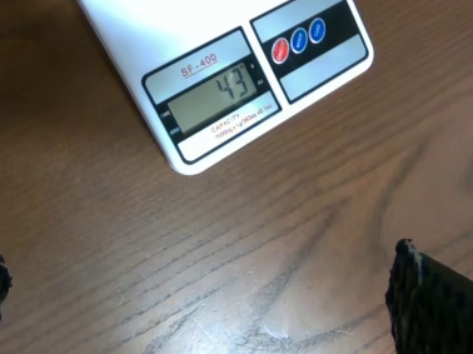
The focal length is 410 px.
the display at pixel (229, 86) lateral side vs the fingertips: right
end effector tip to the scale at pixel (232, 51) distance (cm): 16
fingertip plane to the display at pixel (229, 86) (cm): 15
